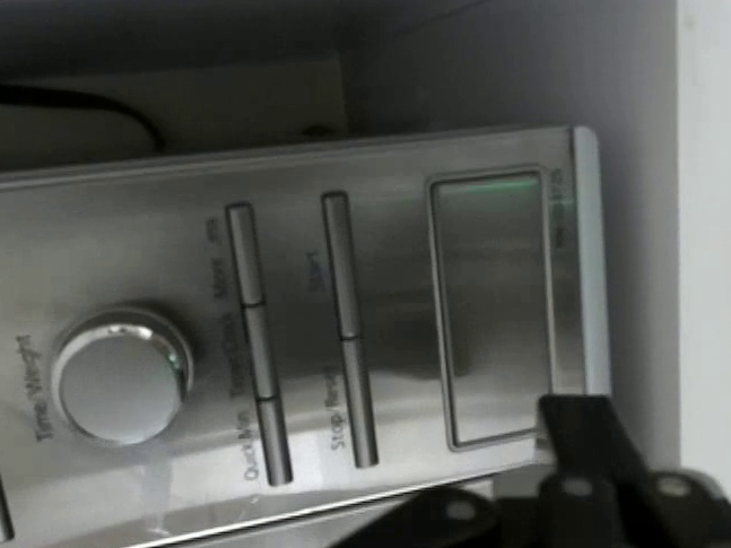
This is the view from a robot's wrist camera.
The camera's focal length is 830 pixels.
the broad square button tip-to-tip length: 6.6cm
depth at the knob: 17.0cm
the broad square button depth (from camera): 20.7cm
